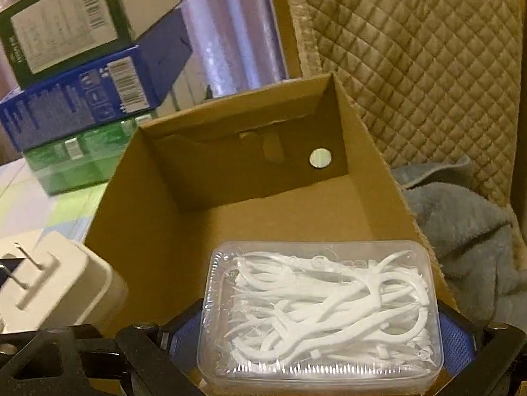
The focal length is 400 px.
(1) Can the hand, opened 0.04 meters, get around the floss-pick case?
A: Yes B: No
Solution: B
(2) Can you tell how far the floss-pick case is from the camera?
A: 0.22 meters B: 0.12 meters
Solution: B
